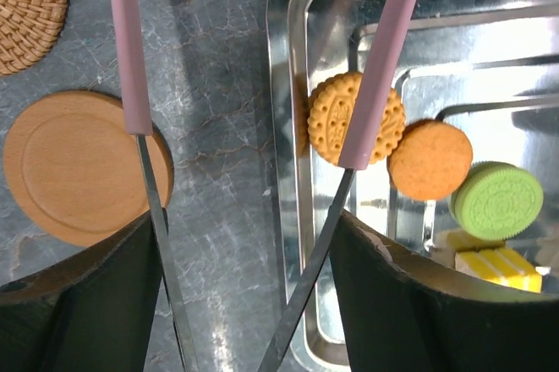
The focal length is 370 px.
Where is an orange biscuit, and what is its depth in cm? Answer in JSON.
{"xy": [430, 160], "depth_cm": 19.1}
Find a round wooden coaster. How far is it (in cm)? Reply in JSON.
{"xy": [72, 162], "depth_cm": 19.5}
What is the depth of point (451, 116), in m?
0.191
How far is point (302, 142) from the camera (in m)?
0.191
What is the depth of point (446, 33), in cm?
17.7
